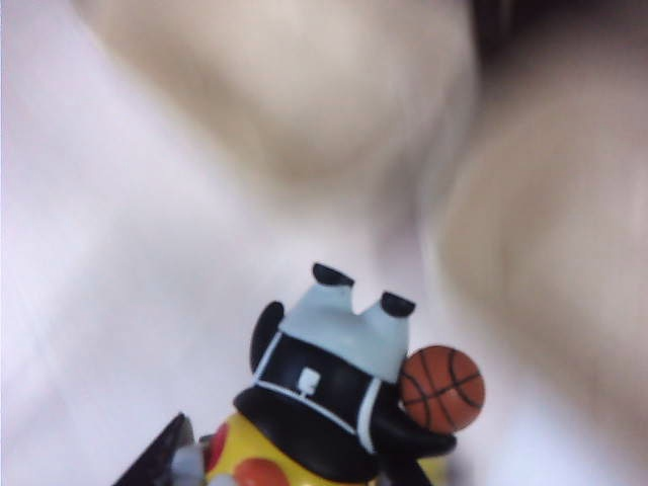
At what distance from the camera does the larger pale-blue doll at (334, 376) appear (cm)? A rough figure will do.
The larger pale-blue doll at (334, 376) sits about 10 cm away.

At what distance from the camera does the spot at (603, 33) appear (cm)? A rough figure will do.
The spot at (603, 33) sits about 18 cm away.

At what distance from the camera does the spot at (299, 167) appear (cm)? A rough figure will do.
The spot at (299, 167) sits about 24 cm away.

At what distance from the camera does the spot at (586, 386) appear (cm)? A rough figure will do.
The spot at (586, 386) sits about 19 cm away.

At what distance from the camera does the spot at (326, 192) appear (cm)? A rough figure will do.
The spot at (326, 192) sits about 24 cm away.

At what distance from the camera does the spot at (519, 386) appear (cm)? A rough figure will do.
The spot at (519, 386) sits about 20 cm away.

